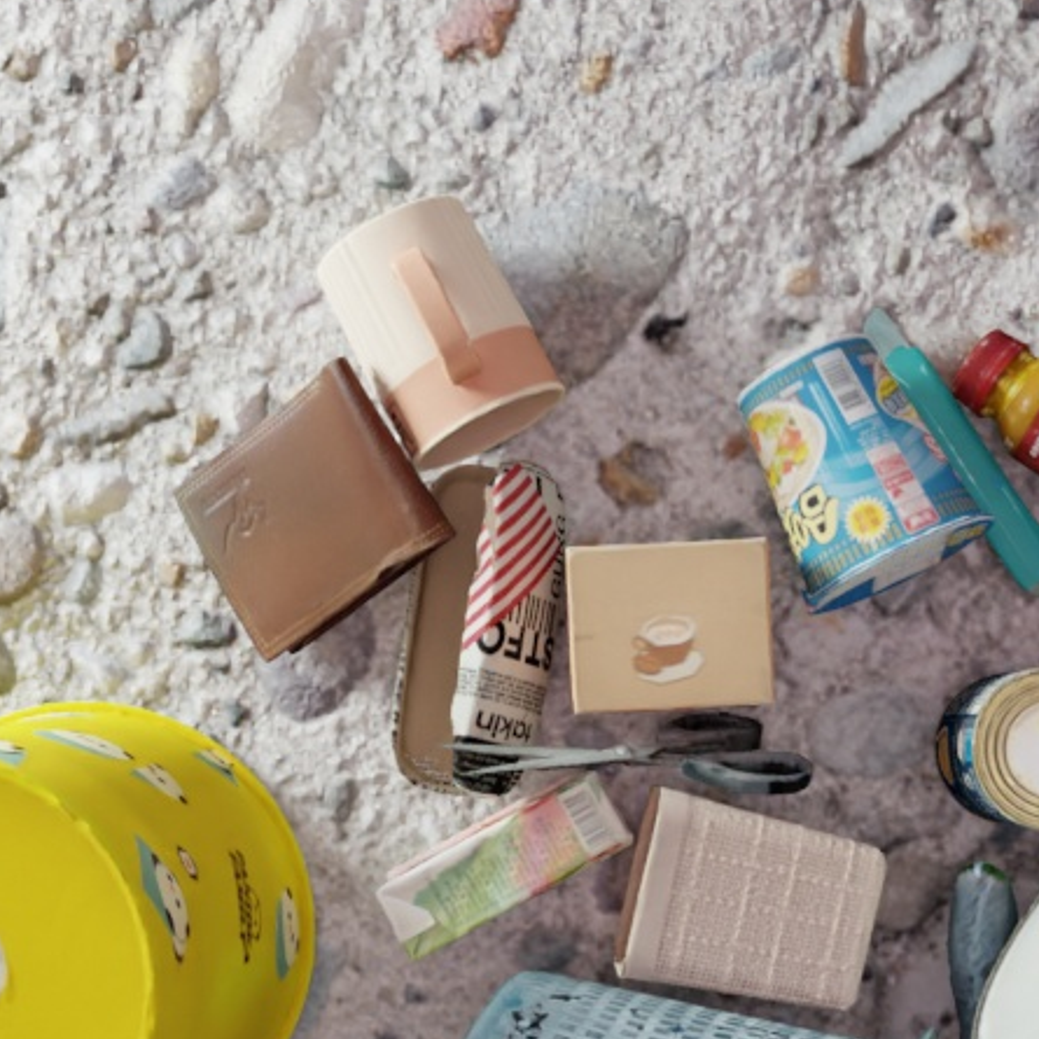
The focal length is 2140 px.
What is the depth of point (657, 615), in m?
0.976
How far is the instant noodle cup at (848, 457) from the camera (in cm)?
102.0
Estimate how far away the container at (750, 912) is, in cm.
102.0
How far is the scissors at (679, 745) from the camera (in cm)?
99.6
